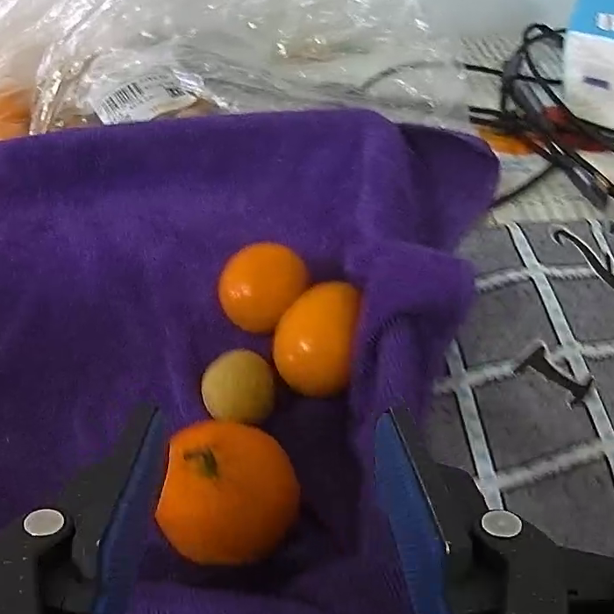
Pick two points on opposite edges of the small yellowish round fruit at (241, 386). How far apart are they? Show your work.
True size ~ 2.3 cm
Opposite edges: (201, 386), (274, 386)
Size in the image = 274 - 201 = 73 px
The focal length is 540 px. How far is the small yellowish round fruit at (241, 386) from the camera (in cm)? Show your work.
Distance from the camera = focal length * true size / size in the image = 540 * 2.3 / 73 = 17.0 cm
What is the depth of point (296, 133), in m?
0.23
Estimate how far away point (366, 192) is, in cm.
20.3
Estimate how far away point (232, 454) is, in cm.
13.4
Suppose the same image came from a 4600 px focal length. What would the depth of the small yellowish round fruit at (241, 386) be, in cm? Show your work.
Distance from the camera = focal length * true size / size in the image = 4600 * 2.3 / 73 = 144.9 cm
